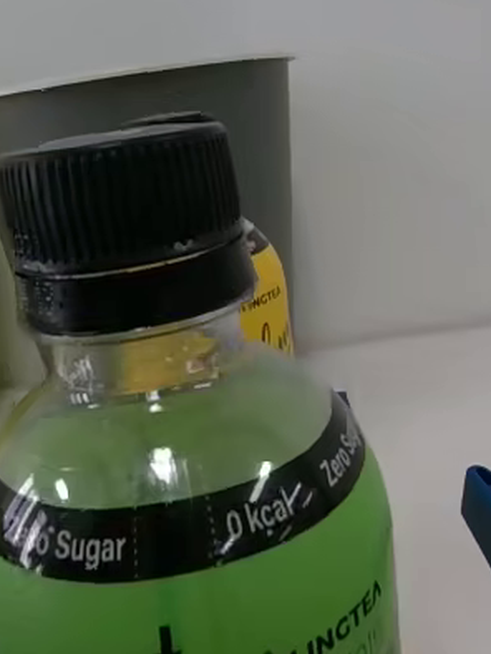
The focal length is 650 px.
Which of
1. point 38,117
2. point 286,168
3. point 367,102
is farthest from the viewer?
point 367,102

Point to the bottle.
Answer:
(184, 550)

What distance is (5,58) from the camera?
0.44m

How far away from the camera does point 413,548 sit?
1.016 feet

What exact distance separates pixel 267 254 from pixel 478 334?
14.86 inches

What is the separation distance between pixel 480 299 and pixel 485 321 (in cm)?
2.1

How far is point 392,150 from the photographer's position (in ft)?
1.60

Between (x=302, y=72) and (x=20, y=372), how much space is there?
1.075ft

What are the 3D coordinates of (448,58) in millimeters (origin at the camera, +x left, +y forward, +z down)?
(-147, 465, -194)

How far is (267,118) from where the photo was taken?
344mm

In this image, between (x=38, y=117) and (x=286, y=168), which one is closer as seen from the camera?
(x=38, y=117)

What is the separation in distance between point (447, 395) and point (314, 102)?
0.23 meters

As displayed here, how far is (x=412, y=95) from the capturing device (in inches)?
18.64

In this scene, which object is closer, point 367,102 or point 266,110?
point 266,110

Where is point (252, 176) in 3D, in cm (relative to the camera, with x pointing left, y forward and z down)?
(-0.4, 34.9, -8.1)

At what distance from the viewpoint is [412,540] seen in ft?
1.04

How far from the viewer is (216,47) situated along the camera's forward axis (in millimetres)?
449

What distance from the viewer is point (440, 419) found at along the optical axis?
16.45 inches
